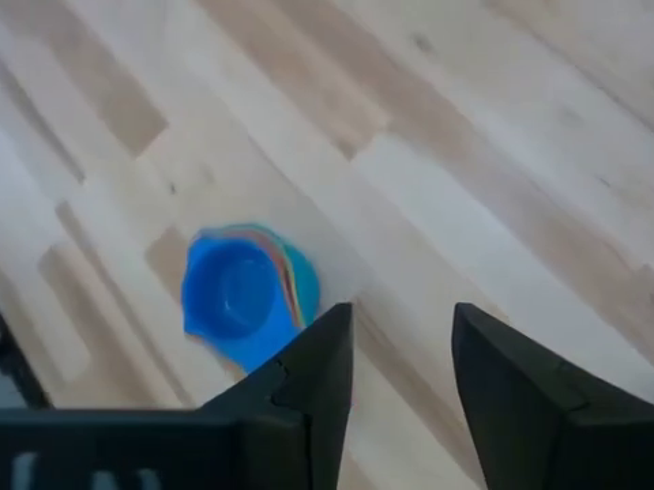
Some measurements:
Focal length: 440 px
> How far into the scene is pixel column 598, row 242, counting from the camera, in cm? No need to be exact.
27cm.
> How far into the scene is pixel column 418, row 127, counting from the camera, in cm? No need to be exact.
33cm.
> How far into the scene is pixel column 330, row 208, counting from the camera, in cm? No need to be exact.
34cm.
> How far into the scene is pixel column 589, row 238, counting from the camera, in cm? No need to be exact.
27cm.
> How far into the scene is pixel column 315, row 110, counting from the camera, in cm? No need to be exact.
36cm.
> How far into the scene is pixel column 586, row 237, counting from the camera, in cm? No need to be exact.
27cm.
